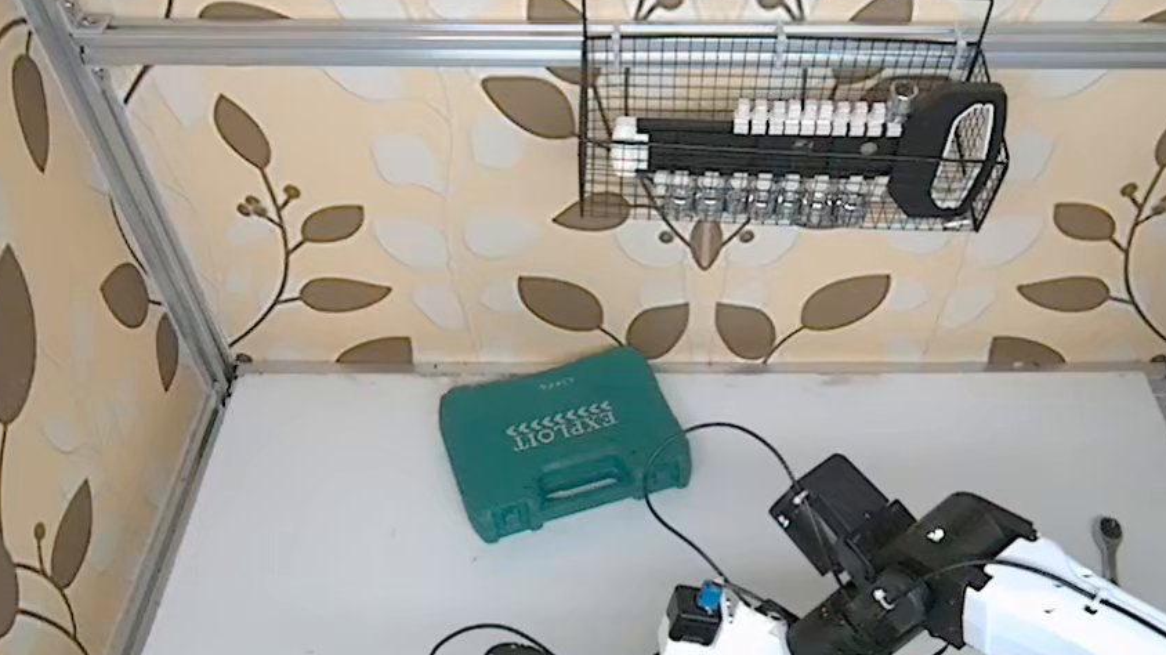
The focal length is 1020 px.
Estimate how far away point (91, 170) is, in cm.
103.0
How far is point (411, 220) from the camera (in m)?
1.11
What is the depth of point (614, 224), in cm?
111.9
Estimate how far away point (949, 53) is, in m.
0.93
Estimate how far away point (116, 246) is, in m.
1.09
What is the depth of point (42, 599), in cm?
93.1
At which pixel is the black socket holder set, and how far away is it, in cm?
(774, 163), 88.2 cm
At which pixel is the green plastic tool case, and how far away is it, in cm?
(550, 442), 109.6 cm
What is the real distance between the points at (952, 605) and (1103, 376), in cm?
77.3
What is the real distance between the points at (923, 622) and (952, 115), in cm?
45.5
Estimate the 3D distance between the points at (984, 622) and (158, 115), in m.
0.93
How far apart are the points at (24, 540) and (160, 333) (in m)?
0.34
